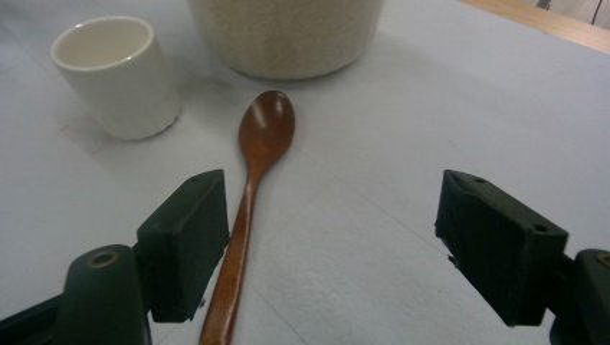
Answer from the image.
The cup width? Round it. Don't use digits. -> six centimetres
Point to a spoon. -> 255,189
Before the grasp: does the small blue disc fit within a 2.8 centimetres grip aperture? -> small blue disc not visible
